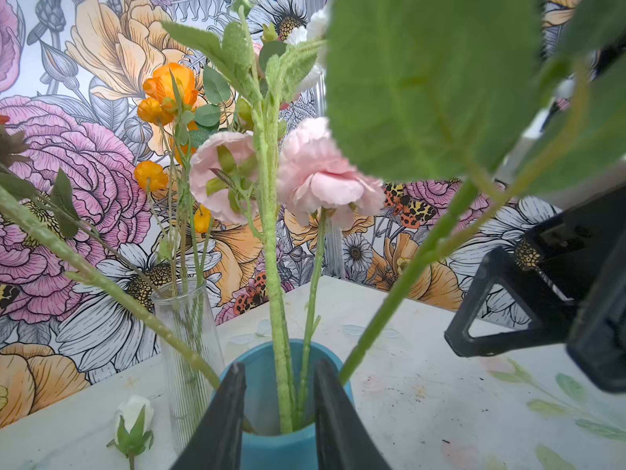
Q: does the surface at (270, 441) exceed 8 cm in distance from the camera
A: yep
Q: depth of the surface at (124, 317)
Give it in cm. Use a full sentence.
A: The range from the camera to the surface at (124, 317) is 51 cm.
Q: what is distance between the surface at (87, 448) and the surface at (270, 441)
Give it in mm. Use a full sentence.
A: The surface at (87, 448) and the surface at (270, 441) are 426 mm apart.
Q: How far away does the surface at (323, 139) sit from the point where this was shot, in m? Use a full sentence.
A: The range from the camera to the surface at (323, 139) is 0.16 m.
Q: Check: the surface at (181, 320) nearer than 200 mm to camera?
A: nope
